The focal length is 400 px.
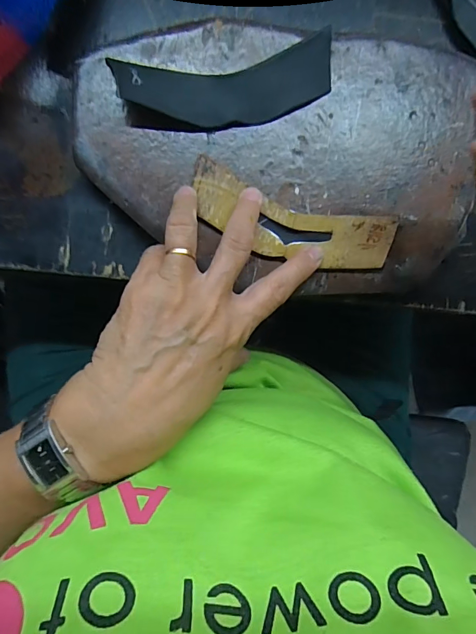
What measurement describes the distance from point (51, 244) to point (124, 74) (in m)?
0.116

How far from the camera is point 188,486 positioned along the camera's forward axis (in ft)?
0.661

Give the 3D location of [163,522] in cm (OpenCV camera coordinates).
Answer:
(-3.3, 9.3, 18.1)

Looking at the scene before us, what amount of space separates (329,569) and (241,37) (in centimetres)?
30.3

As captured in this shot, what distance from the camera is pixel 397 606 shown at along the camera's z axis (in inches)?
6.27

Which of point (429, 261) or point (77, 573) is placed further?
point (429, 261)

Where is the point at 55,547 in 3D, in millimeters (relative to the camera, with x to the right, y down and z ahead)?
(-79, 100, 174)

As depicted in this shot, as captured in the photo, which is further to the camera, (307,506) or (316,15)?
(316,15)

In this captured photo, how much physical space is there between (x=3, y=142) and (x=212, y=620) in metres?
0.293

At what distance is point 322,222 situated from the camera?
268mm

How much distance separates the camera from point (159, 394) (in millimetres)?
201

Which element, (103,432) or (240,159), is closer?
(103,432)

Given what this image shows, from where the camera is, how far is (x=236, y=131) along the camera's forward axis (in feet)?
0.860

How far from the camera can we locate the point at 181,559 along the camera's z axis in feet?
0.552

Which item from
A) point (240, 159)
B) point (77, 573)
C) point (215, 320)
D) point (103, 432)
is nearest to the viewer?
point (77, 573)

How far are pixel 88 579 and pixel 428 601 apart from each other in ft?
0.444

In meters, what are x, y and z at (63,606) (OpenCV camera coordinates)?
(-0.065, 0.108, 0.149)

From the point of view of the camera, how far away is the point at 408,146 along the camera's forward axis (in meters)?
0.278

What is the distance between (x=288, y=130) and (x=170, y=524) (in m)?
0.242

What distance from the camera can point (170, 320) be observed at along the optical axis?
20.6cm

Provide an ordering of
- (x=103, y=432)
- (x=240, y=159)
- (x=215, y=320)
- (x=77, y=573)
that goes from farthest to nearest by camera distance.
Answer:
1. (x=240, y=159)
2. (x=215, y=320)
3. (x=103, y=432)
4. (x=77, y=573)

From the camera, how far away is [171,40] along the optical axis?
25.2cm

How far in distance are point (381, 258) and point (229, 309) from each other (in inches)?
4.64
